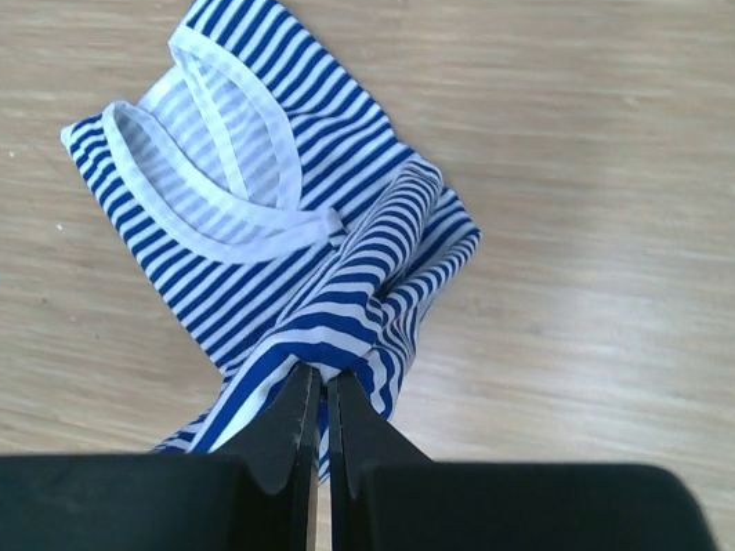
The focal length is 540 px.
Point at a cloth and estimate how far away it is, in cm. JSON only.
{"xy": [296, 235], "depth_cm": 31.2}
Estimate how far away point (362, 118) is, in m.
0.301
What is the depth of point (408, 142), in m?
0.301
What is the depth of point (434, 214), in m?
0.292
